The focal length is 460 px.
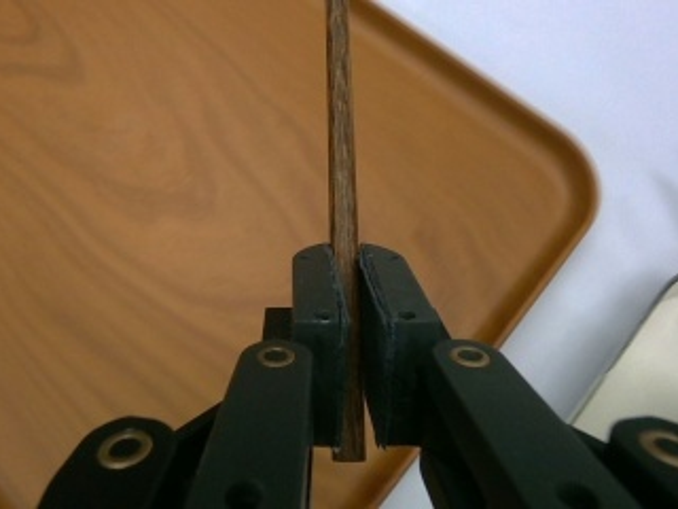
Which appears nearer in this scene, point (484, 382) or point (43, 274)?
point (484, 382)

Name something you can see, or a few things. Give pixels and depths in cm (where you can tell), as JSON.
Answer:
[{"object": "tray", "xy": [68, 213], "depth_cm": 19.0}, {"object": "chopstick", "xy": [342, 160]}]

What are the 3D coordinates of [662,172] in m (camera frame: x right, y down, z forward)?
(0.147, -0.037, 0.221)

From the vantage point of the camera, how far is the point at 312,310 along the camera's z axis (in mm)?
79

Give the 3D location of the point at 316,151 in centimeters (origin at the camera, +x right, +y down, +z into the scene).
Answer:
(-1.0, -4.7, 20.8)

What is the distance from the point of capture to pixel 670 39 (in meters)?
0.247

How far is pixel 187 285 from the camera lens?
18.4 cm

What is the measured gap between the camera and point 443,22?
241 millimetres

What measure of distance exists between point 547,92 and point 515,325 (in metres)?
0.122

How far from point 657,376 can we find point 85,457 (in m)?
0.211

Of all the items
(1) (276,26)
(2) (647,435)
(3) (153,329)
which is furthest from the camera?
(1) (276,26)

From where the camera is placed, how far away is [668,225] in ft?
0.699

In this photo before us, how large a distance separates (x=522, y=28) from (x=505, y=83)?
0.120ft

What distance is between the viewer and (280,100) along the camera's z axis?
0.216 meters

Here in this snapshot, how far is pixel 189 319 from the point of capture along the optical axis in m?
0.180

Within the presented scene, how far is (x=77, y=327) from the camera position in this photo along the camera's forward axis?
0.577 ft

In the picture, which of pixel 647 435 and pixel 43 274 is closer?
pixel 647 435
